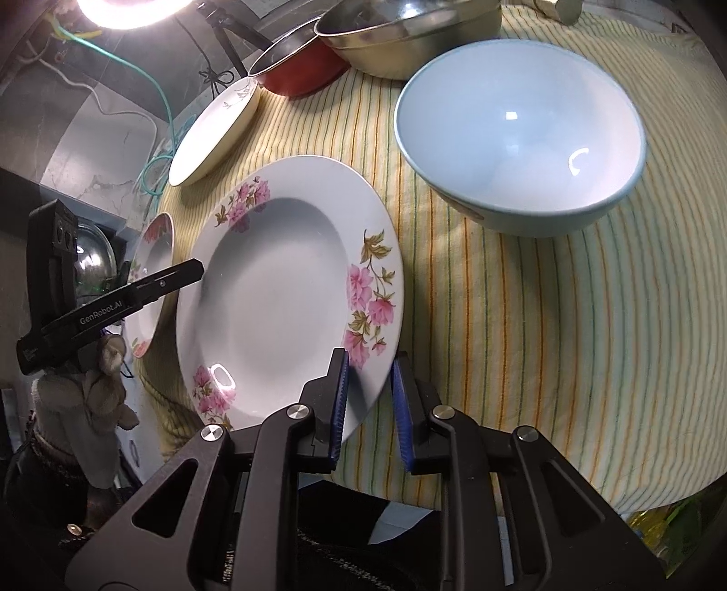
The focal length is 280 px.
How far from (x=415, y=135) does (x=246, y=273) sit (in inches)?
6.18

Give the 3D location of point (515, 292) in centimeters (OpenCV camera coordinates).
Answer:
(7.2, 0.2, 12.2)

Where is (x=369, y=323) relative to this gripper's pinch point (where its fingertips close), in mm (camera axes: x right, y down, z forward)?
(1, -21, -4)

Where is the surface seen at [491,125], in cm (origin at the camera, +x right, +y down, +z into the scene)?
(6.7, -8.6, 11.9)

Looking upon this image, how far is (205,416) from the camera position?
16.6cm

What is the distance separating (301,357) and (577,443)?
0.162 metres

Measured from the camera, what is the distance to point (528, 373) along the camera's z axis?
0.367 feet

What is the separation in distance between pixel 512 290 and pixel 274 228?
15.6 centimetres

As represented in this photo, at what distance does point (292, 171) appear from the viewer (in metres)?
0.171

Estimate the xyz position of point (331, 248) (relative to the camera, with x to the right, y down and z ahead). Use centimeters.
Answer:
(-1.9, -2.3, 16.0)

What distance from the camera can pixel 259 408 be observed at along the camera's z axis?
0.529ft

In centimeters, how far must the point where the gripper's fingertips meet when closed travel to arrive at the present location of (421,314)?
3.8

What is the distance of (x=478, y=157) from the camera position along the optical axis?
12.4 cm

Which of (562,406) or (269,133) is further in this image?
(269,133)

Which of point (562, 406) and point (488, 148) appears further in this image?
point (488, 148)

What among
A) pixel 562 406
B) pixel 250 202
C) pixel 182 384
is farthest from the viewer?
pixel 182 384

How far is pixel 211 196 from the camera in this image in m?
0.268

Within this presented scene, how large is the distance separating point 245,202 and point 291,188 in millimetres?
48

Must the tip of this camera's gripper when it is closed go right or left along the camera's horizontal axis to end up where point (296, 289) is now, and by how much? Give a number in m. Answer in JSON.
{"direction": "left", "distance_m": 0.045}

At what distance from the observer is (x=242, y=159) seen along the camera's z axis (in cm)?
25.3

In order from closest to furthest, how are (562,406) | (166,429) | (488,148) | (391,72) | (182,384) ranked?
(562,406)
(488,148)
(391,72)
(182,384)
(166,429)

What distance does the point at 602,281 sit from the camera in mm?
101

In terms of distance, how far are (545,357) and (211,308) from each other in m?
0.228

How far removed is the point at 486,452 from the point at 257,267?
0.185 m

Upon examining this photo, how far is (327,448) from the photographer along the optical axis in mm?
67

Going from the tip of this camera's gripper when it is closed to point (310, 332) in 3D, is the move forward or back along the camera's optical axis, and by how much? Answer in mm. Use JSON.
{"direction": "forward", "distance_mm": 34}

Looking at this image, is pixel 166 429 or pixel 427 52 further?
pixel 166 429
